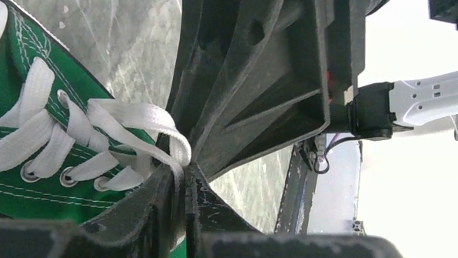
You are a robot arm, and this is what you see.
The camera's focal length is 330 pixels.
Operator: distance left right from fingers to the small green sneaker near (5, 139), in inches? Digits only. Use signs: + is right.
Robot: -2.4
